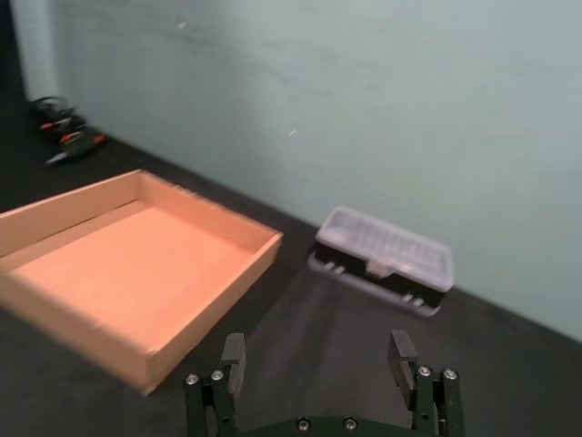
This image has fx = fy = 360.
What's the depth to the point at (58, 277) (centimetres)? Around 31.0 cm.
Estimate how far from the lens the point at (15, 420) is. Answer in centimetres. 21.2 cm or so.
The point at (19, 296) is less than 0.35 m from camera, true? yep
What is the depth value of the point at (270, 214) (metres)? Its depth is about 0.513 m.
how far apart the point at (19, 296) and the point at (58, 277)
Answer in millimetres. I get 51 mm.
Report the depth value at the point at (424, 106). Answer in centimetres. Estimated at 64.5 cm.
